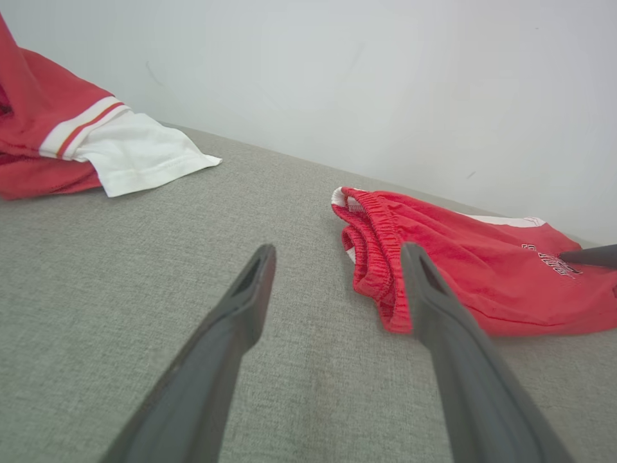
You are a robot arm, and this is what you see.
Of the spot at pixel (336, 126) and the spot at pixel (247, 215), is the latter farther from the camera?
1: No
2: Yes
1: No

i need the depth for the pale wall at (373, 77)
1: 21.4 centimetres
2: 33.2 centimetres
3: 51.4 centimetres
3: 51.4 centimetres

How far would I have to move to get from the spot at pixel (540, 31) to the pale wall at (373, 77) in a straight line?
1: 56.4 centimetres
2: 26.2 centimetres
2: 26.2 centimetres

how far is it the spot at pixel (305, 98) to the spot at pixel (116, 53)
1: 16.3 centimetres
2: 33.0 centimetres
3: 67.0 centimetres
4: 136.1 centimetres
2: 33.0 centimetres

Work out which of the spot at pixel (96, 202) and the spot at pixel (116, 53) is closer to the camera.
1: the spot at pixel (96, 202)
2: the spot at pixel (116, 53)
1: the spot at pixel (96, 202)

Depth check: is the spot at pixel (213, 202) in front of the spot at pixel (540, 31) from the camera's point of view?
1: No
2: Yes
2: Yes

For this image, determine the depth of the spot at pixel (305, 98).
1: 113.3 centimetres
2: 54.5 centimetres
2: 54.5 centimetres

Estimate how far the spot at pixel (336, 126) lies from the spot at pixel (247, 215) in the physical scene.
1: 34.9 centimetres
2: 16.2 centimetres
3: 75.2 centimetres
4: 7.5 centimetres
1: 34.9 centimetres

